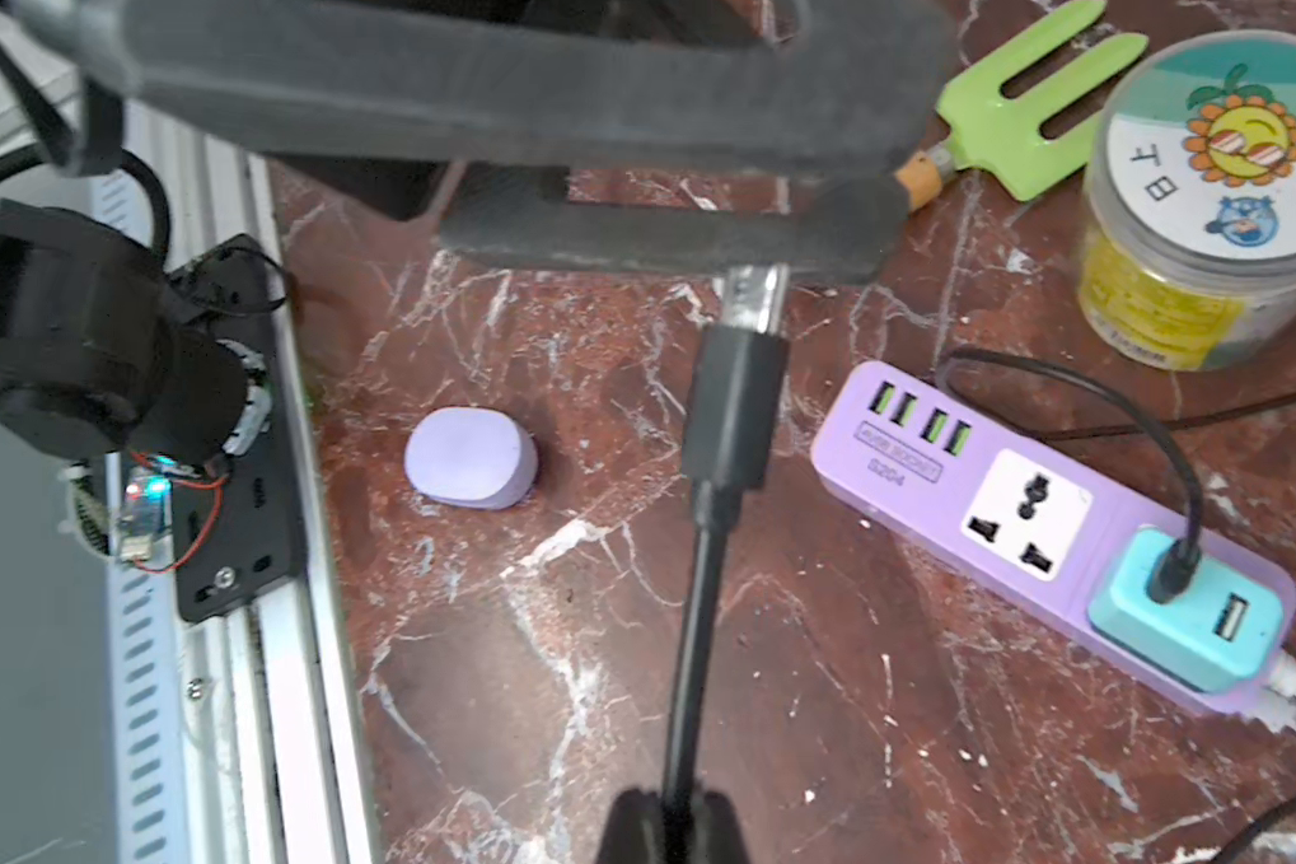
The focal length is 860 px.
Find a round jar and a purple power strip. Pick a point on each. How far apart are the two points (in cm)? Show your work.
Round jar: at (1247, 164), depth ≈ 26.7 cm
Purple power strip: at (890, 456), depth ≈ 32.6 cm
Offset across the image ≈ 13.3 cm
Depth offset = 32.6 - 26.7 = 5.9 cm
Total distance = √(offset across the image² + depth offset²) = √(13.3² + 5.9²) = 14.5 cm
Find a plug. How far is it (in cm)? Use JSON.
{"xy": [1213, 631], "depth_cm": 23.8}
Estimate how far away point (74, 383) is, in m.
0.343
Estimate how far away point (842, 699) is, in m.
0.331
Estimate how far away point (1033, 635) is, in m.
0.319
